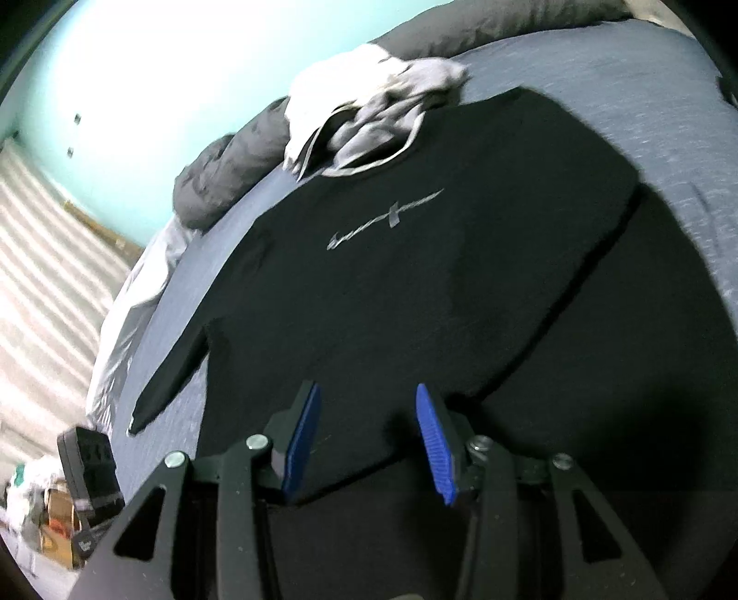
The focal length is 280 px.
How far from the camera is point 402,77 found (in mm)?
361

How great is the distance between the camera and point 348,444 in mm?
156

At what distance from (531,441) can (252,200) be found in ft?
2.640

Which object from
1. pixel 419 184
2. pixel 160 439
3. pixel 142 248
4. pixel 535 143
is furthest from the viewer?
pixel 142 248

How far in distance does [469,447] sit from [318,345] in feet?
0.523

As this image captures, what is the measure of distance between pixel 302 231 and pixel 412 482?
0.973 feet

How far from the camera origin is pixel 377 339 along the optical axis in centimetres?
18.3

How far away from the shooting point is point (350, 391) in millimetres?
176

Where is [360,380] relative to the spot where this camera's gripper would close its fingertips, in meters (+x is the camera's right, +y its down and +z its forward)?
(-0.006, 0.002, 0.047)

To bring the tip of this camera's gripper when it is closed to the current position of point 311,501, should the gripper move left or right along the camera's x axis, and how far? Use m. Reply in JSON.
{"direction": "left", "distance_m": 0.037}

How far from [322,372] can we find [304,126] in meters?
0.518

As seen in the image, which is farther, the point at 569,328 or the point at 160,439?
the point at 160,439

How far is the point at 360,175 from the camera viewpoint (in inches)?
12.16

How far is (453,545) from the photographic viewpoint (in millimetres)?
94

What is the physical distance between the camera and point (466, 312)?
0.501 ft

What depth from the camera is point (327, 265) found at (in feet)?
0.878

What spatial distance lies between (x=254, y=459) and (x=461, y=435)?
6.4cm

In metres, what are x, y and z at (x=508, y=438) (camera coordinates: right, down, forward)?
(0.062, 0.053, 0.108)

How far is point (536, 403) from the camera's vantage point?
107mm

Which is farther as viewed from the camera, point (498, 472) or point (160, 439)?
point (160, 439)

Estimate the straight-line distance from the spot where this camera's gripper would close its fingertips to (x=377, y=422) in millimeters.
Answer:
33

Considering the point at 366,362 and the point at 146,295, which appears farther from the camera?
the point at 146,295

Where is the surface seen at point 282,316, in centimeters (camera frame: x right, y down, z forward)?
(-8.4, -0.2, 26.8)

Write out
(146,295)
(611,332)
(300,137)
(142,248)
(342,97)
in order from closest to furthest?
(611,332)
(342,97)
(300,137)
(146,295)
(142,248)

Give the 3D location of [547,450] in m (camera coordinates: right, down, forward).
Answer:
(0.075, 0.056, 0.093)

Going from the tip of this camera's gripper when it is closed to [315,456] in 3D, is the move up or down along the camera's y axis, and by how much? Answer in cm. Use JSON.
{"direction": "down", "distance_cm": 5.2}
